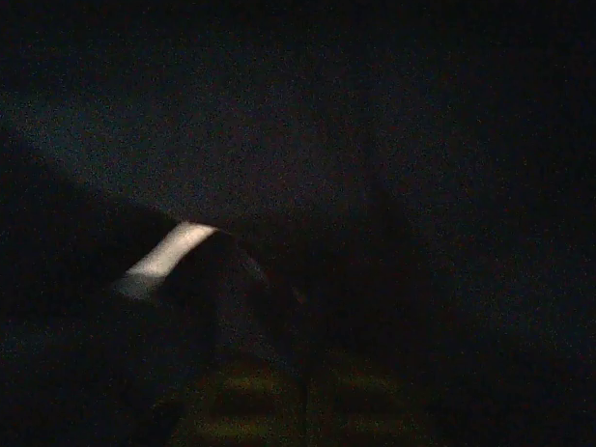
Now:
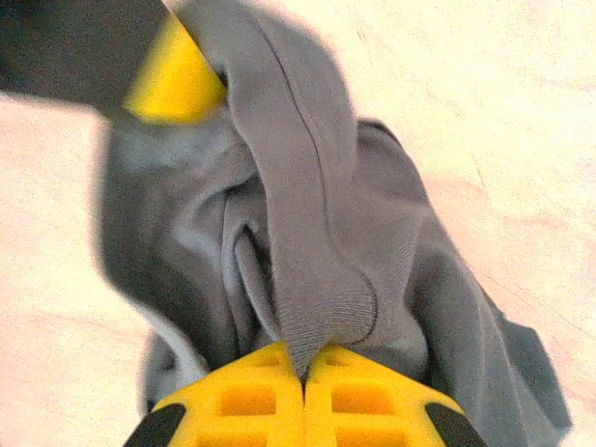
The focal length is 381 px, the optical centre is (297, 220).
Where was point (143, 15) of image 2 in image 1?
moved
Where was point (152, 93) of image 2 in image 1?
moved
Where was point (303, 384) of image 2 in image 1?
on the gripper
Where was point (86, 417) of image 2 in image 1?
out of view
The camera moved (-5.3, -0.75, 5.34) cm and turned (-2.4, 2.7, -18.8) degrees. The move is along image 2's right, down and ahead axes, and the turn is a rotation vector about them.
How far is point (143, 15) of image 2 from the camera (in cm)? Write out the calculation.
In image 1: it moved, so can't triangulate
Depth by eye ~ 11.8 cm
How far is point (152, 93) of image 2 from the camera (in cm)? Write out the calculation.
In image 1: it moved, so can't triangulate
Depth by eye ~ 12.8 cm
